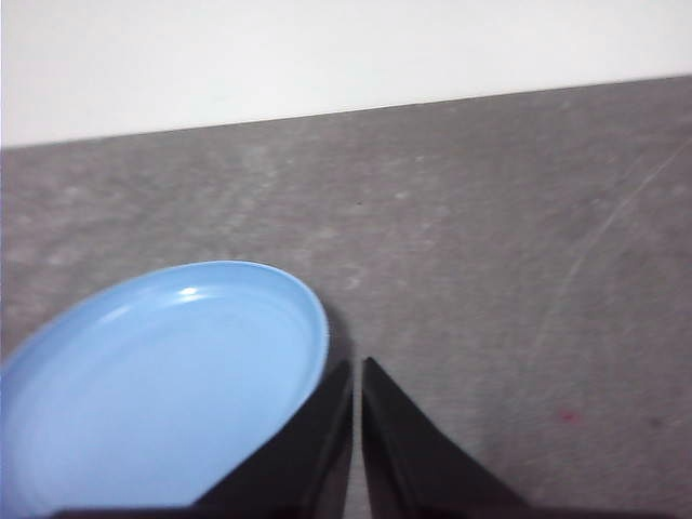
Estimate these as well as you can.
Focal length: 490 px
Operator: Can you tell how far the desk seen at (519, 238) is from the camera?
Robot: 37 cm or so.
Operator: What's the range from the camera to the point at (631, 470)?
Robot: Somewhere near 21 cm.
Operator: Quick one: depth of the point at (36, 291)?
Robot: It's about 41 cm away.
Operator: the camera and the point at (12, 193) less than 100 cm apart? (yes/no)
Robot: Yes.
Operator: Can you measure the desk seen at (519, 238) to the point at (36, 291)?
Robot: roughly 40 cm
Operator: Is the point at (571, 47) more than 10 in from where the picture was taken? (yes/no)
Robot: Yes.
